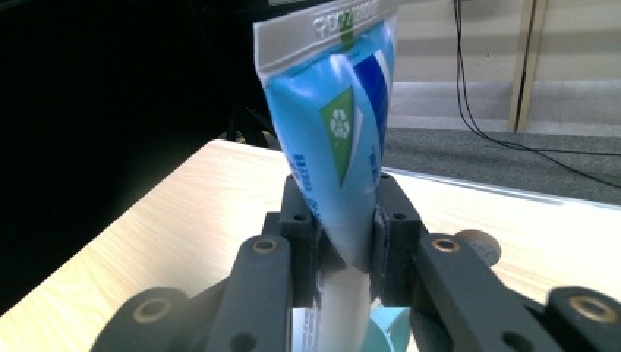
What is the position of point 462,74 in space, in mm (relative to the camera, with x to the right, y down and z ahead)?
(641, -427, 1335)

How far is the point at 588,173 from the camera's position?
1.12m

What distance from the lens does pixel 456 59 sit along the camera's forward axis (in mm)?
1307

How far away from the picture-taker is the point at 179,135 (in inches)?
52.40

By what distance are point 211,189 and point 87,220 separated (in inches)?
33.83

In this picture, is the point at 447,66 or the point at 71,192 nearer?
the point at 71,192

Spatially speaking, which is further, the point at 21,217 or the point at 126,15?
the point at 126,15

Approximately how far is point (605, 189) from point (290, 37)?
1418 mm

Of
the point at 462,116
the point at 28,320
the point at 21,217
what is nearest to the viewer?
the point at 28,320

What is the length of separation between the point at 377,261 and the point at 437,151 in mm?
1485

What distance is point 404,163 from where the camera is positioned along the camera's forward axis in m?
1.46

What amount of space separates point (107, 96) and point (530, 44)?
1.50m

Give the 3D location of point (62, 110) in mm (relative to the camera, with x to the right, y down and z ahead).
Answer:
(-789, -206, 1006)

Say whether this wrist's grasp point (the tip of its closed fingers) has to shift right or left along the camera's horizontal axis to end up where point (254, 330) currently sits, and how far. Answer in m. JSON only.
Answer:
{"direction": "left", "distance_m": 0.017}

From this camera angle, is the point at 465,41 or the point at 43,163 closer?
the point at 43,163

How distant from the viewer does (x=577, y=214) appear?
1.076ft

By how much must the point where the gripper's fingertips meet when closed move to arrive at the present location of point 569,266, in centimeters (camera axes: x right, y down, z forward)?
(23.3, 7.8, 18.2)

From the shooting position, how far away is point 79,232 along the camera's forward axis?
1122 mm

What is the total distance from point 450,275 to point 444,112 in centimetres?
167.1

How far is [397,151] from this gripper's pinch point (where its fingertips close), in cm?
149.0

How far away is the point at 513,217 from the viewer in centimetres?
34.7

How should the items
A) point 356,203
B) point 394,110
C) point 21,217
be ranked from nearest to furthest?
point 356,203, point 21,217, point 394,110

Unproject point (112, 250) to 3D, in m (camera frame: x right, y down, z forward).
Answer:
(-0.321, 0.121, 0.513)

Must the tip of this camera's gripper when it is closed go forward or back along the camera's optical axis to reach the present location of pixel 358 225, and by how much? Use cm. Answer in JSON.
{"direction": "back", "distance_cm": 3.2}

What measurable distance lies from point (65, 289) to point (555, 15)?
1481 millimetres

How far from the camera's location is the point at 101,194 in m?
1.15

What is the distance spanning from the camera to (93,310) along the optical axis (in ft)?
1.41
